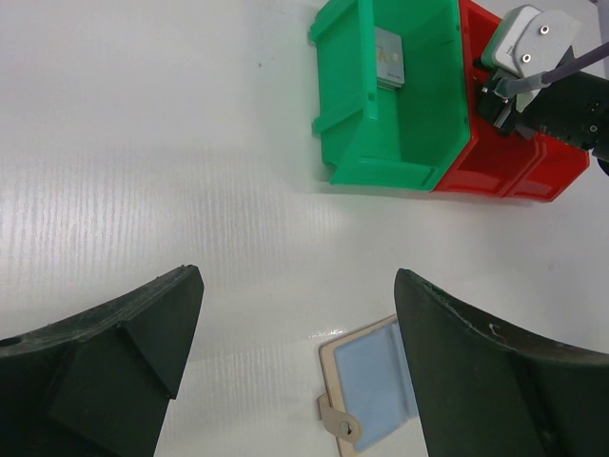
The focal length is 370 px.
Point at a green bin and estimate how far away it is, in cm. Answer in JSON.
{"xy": [396, 138], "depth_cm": 38.9}
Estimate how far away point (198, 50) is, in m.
0.290
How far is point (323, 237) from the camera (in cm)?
33.5
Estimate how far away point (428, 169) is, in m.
0.346
